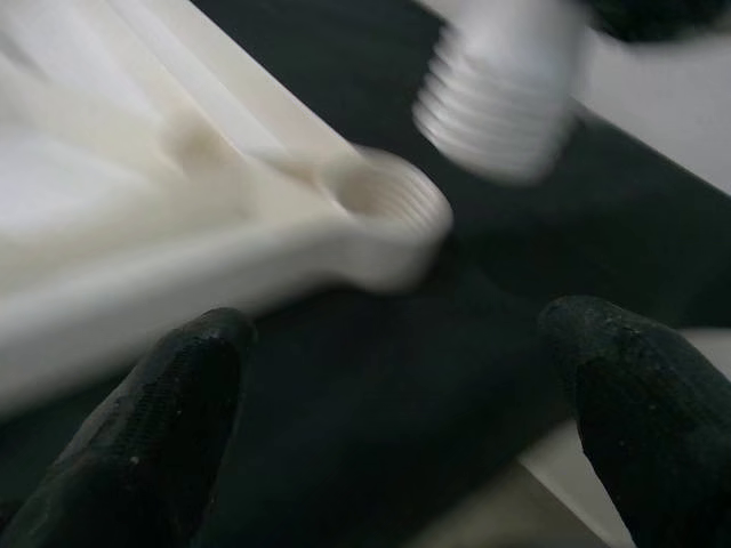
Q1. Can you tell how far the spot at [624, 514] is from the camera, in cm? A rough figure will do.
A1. 7cm

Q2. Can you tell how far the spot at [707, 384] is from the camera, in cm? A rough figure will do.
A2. 7cm

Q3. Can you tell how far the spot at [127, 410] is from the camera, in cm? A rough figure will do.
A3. 6cm

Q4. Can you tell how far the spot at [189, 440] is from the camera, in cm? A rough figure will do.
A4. 7cm

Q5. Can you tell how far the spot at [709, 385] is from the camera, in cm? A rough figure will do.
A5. 7cm

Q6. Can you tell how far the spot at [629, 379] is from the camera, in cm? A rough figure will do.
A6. 7cm

